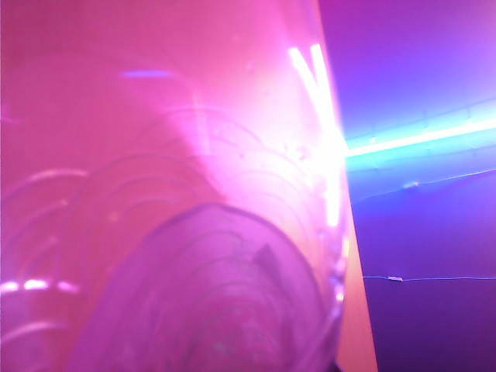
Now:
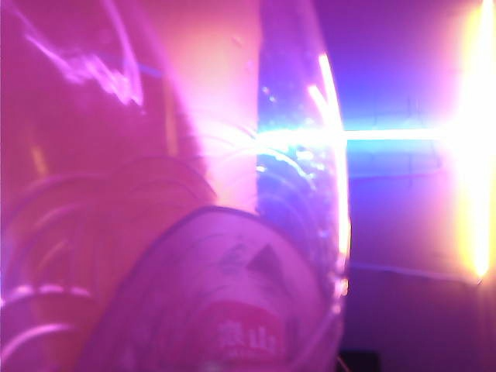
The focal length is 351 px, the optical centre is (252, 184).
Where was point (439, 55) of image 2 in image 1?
out of view
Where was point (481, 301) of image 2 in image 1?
out of view
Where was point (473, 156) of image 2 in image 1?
out of view
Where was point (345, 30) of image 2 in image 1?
[413, 30]
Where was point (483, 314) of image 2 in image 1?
out of view
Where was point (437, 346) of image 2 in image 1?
out of view
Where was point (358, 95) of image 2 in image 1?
[443, 91]
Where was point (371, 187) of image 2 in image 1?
[480, 185]
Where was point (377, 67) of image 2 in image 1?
[458, 57]
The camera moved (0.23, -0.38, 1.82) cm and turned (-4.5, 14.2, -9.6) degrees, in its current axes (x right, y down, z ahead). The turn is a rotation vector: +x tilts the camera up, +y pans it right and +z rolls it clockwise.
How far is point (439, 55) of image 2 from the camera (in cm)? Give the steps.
In image 1: out of view, so can't triangulate
Estimated depth ≈ 153.8 cm
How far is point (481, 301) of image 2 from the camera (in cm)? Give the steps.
In image 1: out of view, so can't triangulate
Estimated depth ≈ 145.0 cm
